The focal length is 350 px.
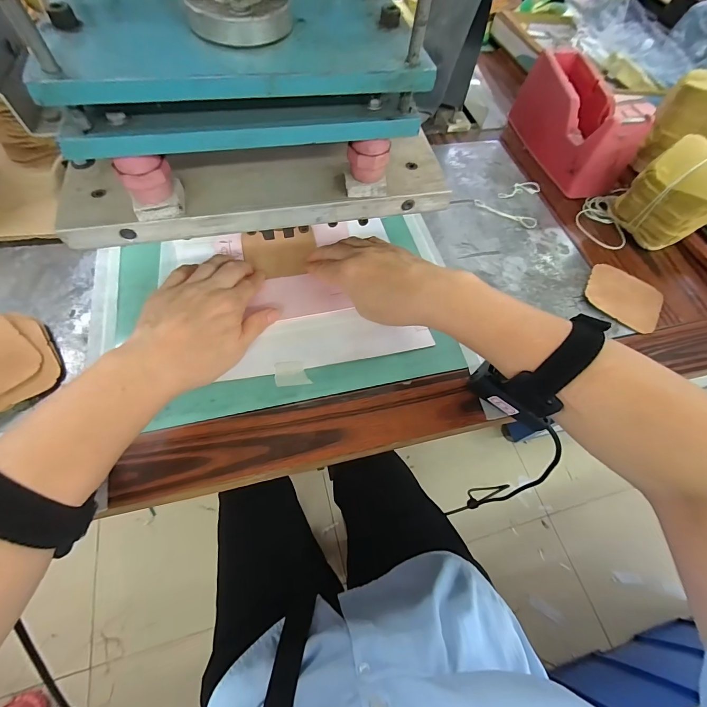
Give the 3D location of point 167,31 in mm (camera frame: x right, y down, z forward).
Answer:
(-110, -190, 205)

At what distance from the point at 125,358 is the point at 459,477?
0.951 m

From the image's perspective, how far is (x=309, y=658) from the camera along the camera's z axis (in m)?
0.370

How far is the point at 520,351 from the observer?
0.787 ft

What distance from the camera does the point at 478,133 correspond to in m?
0.530

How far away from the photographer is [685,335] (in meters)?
0.374

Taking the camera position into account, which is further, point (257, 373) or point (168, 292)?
point (257, 373)

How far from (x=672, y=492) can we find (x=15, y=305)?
21.58 inches

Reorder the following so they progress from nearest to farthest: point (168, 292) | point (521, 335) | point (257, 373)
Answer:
point (521, 335), point (168, 292), point (257, 373)

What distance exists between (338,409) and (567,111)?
1.576ft

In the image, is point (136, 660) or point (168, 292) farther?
point (136, 660)

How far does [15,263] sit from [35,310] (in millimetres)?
74

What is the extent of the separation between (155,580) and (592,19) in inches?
59.55

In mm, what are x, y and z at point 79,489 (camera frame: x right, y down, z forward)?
(-151, 75, 191)

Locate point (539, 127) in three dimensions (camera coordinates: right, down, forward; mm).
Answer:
(262, -319, 489)

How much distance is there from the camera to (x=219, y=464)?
0.281m

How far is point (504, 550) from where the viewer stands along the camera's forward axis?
96.8 cm

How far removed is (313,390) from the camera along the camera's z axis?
31.3 centimetres

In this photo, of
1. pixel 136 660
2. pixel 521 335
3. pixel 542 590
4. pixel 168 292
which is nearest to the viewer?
pixel 521 335

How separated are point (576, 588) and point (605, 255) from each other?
0.938m

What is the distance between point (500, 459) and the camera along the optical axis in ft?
3.063

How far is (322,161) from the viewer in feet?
0.977

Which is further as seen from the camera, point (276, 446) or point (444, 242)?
point (444, 242)
